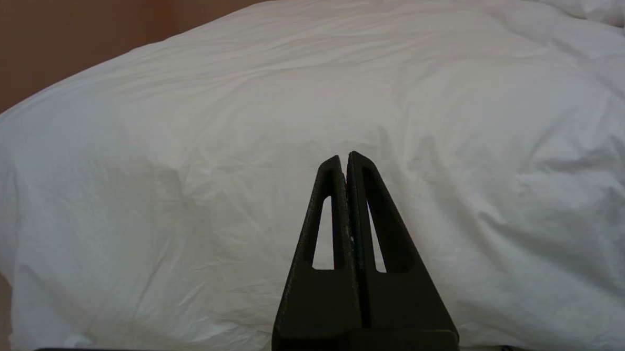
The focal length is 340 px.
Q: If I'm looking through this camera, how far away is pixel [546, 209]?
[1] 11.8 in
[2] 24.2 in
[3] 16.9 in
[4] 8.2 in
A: [3]
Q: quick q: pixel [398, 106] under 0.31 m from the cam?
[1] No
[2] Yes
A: [1]
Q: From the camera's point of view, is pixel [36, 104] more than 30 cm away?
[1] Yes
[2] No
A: [1]
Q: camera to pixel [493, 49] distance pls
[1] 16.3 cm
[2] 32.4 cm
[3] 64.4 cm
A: [3]
